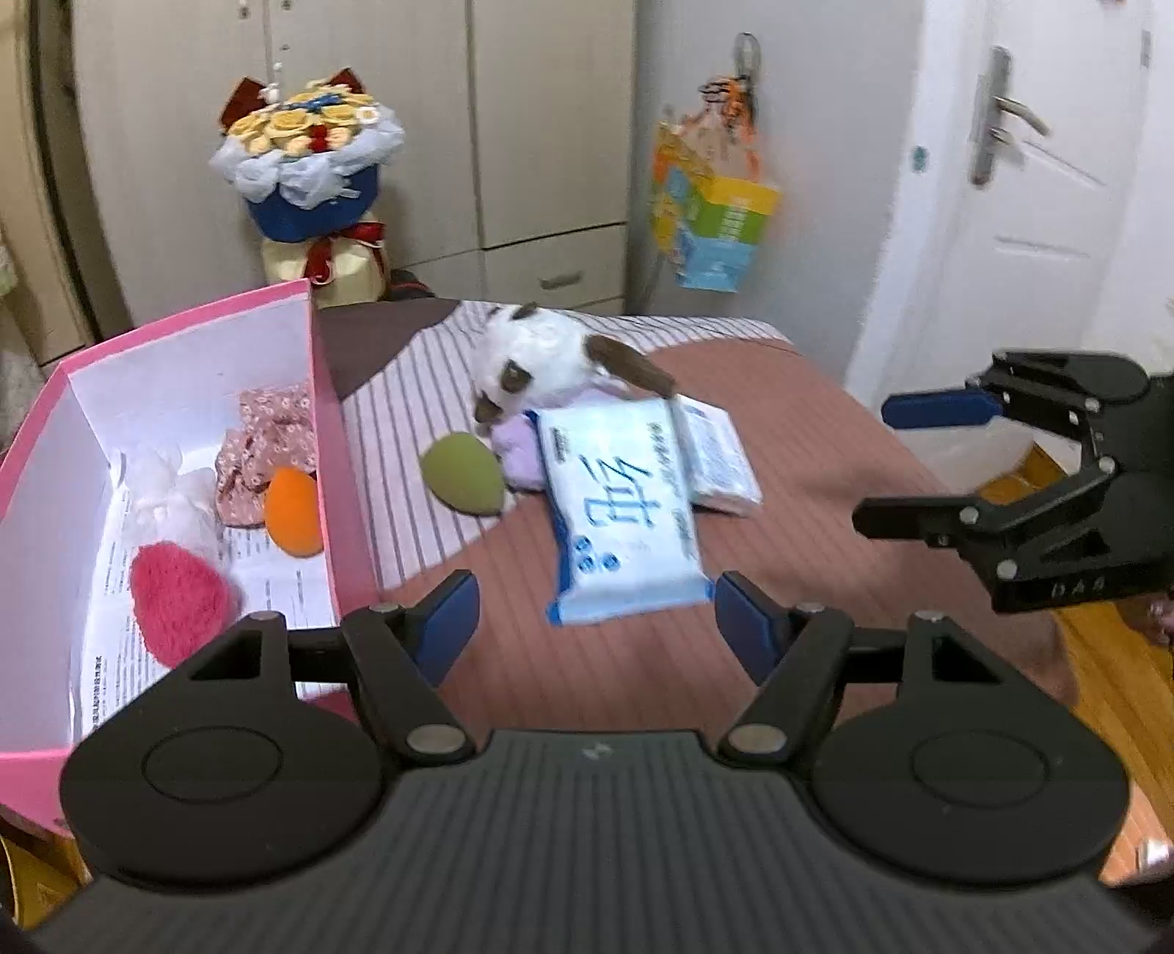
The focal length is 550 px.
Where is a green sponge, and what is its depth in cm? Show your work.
Pixel: (462, 472)
Edges: (433, 443), (501, 511)
Span in the image = sqrt((501 - 433)^2 + (511 - 443)^2) = 96 px
True span: about 5.3 cm
Depth = focal length * true span / span in the image = 550 * 5.3 / 96 = 30.4 cm
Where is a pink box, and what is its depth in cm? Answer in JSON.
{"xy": [161, 385], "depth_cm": 28.2}
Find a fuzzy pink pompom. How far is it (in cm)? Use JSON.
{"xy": [181, 594], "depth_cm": 20.0}
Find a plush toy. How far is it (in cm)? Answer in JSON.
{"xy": [536, 356], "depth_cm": 31.1}
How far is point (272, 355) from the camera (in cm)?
31.3
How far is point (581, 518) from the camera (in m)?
0.264
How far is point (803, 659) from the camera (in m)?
0.081
